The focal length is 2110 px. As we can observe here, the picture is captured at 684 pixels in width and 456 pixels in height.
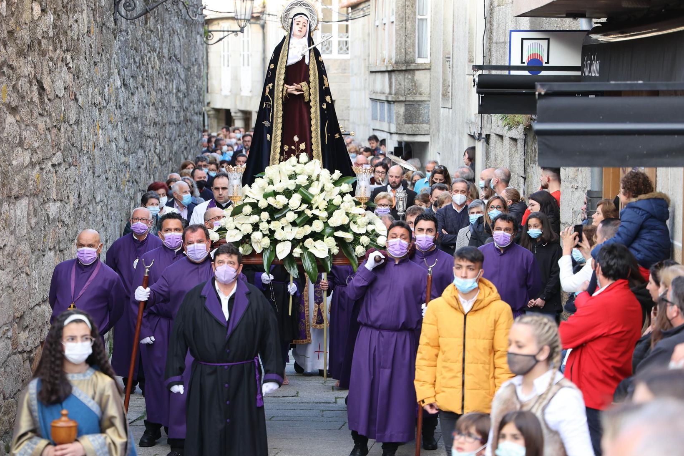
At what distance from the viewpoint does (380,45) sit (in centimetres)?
5761

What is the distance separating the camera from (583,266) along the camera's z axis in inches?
633

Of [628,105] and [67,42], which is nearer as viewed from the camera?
[628,105]

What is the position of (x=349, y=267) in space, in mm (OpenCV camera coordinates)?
(64, 329, 17519)

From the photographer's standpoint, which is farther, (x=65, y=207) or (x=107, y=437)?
(x=65, y=207)

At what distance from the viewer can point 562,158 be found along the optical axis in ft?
35.2

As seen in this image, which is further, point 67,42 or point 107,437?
point 67,42

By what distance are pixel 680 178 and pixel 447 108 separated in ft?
99.4

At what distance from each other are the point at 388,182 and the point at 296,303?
32.4ft

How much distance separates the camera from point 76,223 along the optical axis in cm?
1879

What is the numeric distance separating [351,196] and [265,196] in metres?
1.71

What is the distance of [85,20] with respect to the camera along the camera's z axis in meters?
20.1

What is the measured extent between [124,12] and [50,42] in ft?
28.4

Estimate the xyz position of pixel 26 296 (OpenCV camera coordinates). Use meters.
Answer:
(-2.30, 0.50, 15.36)

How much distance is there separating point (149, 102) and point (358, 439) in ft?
54.6

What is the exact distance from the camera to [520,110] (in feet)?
61.2

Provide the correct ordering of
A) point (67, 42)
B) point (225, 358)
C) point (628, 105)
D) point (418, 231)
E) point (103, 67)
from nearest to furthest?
point (628, 105) < point (225, 358) < point (418, 231) < point (67, 42) < point (103, 67)

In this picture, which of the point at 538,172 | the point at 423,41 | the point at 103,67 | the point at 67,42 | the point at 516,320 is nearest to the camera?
the point at 516,320

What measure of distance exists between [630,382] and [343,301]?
31.6 ft

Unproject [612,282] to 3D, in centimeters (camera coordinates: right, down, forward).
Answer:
(156, 31, 1215)

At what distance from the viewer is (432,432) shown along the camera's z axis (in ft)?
51.8

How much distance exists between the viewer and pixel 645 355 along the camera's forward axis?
10966 millimetres

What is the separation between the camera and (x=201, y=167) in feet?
114
